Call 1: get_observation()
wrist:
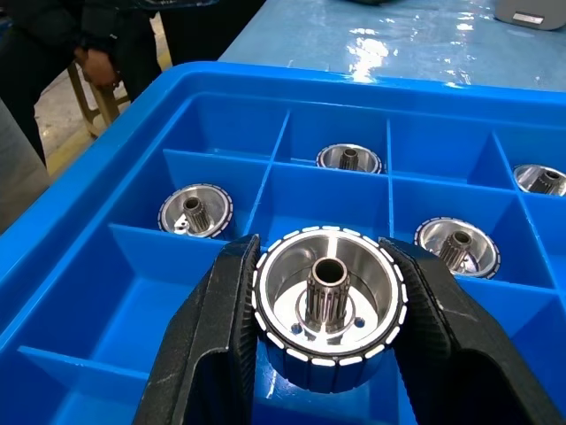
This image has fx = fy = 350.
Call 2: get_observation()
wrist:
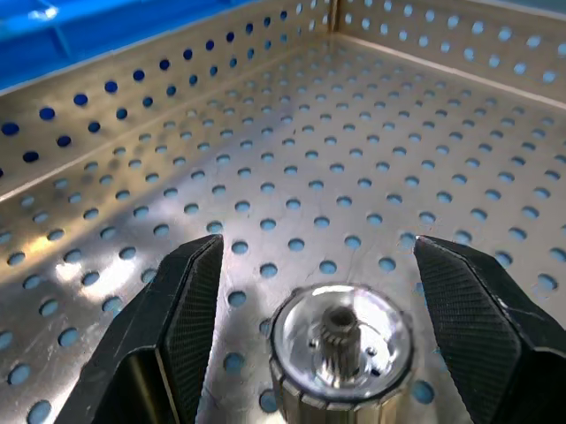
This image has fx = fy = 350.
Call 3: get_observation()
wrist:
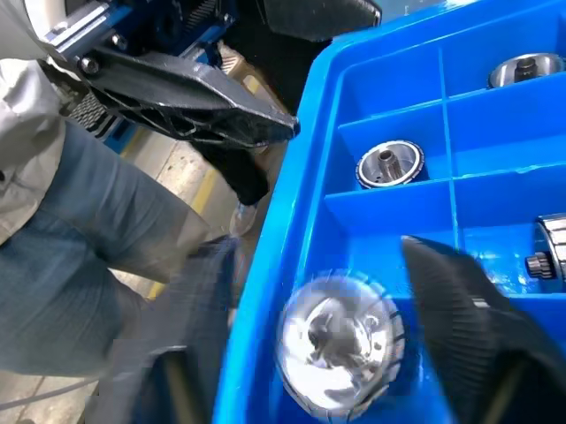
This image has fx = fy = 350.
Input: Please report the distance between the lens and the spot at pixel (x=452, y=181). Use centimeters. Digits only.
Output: 14.2
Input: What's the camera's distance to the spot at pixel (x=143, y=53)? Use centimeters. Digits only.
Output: 11.6
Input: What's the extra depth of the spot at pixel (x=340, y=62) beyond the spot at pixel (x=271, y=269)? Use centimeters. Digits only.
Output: 7.1
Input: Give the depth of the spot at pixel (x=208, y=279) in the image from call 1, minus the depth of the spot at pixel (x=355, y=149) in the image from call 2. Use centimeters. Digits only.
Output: -10.0
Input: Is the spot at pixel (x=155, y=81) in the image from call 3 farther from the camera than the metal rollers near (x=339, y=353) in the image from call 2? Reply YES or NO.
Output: YES
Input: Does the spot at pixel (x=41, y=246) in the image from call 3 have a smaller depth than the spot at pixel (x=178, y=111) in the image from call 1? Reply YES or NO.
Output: NO
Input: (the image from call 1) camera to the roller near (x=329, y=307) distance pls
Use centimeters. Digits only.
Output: 7.5
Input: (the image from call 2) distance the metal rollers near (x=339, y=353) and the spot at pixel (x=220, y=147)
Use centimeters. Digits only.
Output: 12.9
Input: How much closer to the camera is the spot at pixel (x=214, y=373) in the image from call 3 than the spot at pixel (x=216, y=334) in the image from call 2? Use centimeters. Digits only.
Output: 3.5
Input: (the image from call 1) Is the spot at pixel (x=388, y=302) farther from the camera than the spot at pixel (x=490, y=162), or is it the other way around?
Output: spot at pixel (x=490, y=162)
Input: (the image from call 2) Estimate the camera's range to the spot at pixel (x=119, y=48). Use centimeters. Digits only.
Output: 16.3
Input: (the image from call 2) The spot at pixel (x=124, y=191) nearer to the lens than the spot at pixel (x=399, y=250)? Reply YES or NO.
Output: NO
